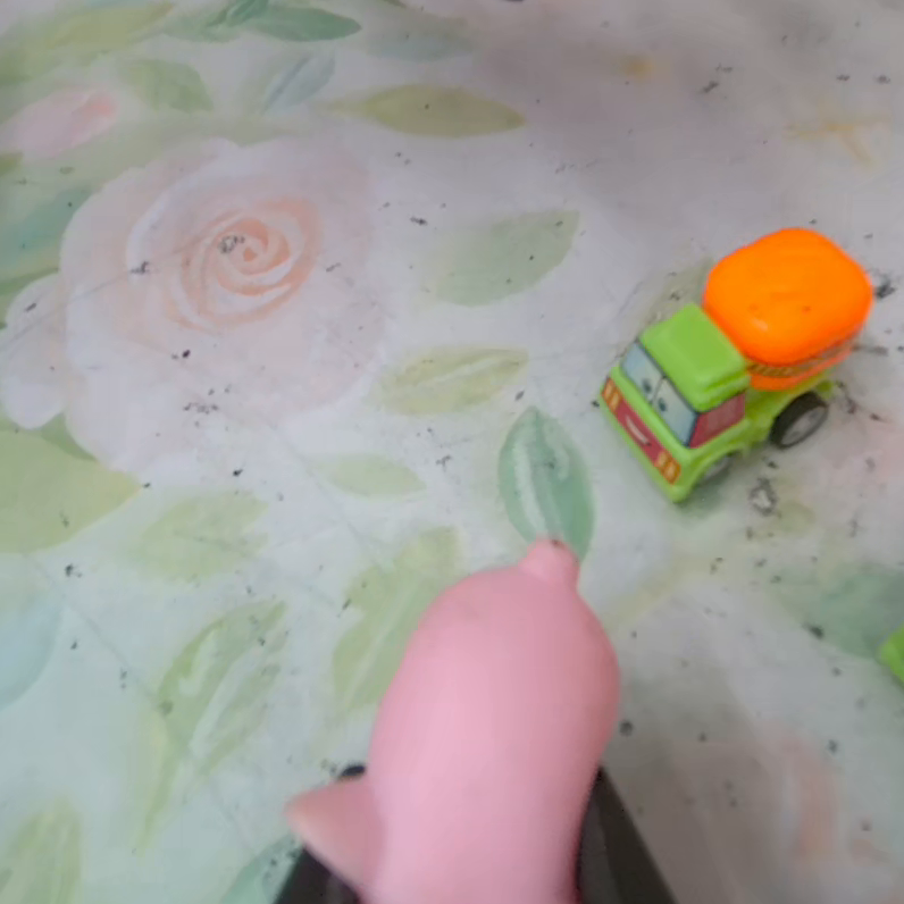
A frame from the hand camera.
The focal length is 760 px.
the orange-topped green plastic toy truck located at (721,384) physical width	5.4 centimeters
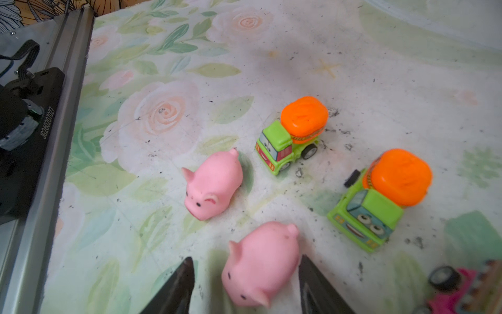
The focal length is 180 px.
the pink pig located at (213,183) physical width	4.0 centimeters
